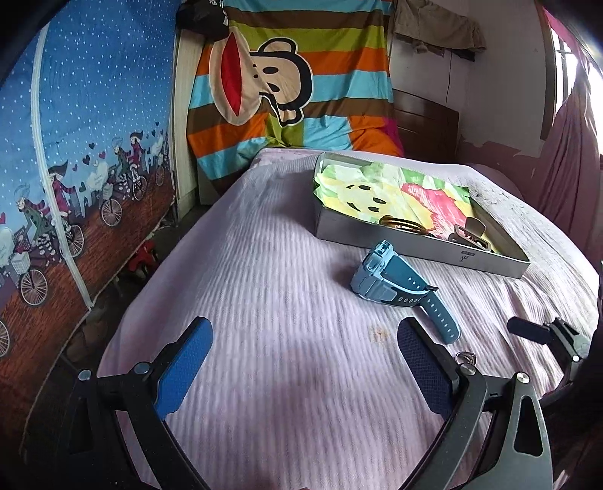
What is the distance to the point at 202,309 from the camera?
0.15m

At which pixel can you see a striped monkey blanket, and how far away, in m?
[286,83], 1.154 m

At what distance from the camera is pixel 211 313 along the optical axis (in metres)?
0.14

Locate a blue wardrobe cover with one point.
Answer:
[75, 150]

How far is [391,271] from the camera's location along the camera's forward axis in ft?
0.69

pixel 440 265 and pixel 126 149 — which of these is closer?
pixel 440 265

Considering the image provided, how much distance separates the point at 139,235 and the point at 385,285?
0.93m

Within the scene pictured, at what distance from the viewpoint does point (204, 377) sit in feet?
0.35

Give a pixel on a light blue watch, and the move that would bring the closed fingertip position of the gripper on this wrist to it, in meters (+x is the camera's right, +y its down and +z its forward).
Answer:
[392, 286], offset (0.071, -0.009, 0.041)

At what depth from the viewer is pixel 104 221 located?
1.715 ft

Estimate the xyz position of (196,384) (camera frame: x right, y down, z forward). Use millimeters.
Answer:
(-58, 71, 102)

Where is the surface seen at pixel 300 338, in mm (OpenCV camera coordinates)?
(-1, 52, 136)

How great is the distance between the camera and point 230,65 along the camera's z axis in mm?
957

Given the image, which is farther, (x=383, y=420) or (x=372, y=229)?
(x=372, y=229)

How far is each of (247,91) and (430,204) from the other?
3.897 feet

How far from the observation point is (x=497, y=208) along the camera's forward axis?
40.6cm

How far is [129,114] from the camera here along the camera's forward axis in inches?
20.17

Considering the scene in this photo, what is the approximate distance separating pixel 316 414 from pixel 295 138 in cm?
129.7

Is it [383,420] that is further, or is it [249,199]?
[249,199]

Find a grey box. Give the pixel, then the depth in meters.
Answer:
[415, 248], 0.232 meters

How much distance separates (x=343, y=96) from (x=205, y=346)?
1.53 meters
